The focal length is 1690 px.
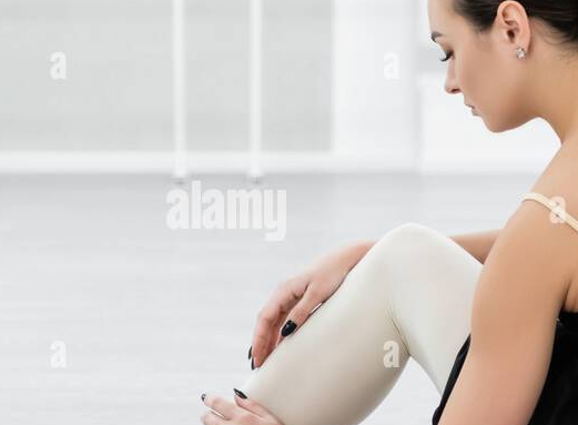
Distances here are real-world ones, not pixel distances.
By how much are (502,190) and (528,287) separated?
132 inches

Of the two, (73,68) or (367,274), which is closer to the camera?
(367,274)

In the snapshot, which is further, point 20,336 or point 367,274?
point 20,336

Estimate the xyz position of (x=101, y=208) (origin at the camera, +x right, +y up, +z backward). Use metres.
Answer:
(-0.47, 0.01, -4.20)

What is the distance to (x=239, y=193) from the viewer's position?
451cm

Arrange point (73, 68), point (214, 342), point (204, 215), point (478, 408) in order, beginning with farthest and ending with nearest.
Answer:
point (73, 68), point (204, 215), point (214, 342), point (478, 408)

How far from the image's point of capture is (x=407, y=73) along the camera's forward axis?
17.0 ft

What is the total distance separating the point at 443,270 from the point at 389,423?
30.5 inches

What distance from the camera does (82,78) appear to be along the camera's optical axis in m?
5.11

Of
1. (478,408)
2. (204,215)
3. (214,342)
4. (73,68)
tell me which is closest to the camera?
(478,408)

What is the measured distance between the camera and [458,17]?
1254 mm

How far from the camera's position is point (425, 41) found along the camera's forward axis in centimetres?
531

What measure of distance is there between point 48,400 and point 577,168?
1.15 m

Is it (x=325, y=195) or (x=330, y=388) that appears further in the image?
(x=325, y=195)

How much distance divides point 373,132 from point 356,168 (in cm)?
12

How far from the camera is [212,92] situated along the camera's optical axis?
514cm

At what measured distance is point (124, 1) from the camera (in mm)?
5104

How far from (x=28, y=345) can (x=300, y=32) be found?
275 cm

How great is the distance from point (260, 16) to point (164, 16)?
0.32m

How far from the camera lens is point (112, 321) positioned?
2728 mm

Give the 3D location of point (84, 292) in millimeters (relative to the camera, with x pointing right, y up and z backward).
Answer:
(-363, -142, -2997)

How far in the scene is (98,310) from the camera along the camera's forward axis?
9.26 ft

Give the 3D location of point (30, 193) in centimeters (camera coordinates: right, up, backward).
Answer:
(-69, 5, -452)
